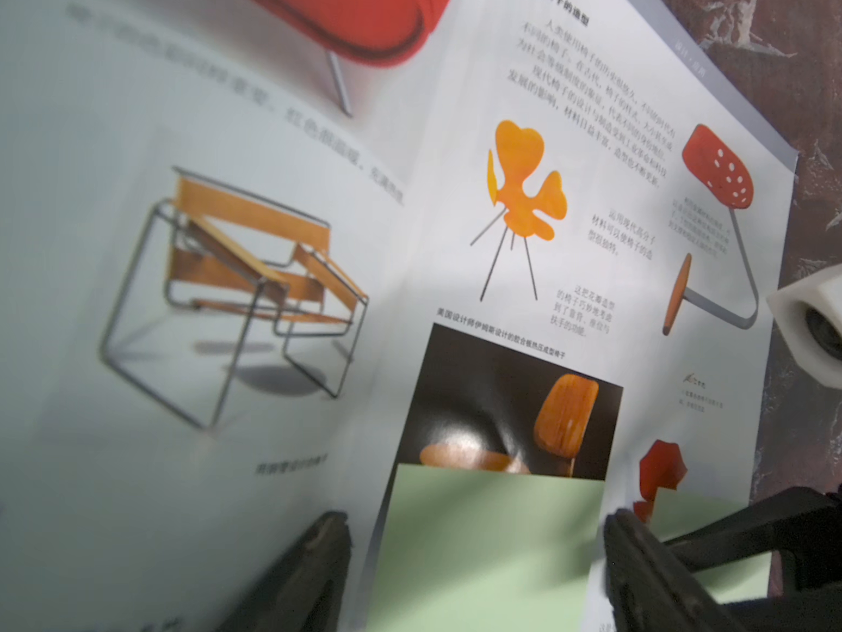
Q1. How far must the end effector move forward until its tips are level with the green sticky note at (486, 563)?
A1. 0.8 cm.

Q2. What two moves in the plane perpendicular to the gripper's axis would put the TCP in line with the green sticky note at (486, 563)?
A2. Right by 0.3 cm, down by 3.0 cm.

